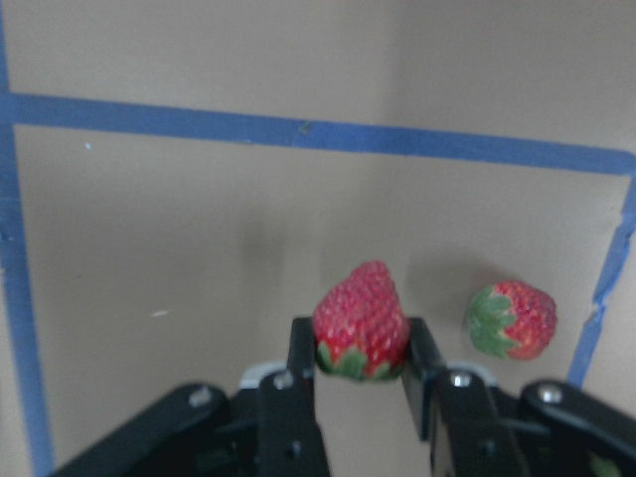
> From the camera's point of view, is the surface at <419, 297> more than 100 millimeters away? Yes or no?
Yes
> From the camera's point of view, is the surface at <64, 93> more than 360 millimeters away? Yes or no?
No
> From the camera's point of view, is the surface at <240, 353> more than 430 millimeters away? Yes or no?
No
> From the camera's point of view, is the surface at <480, 277> more than 400 millimeters away? Yes or no?
No
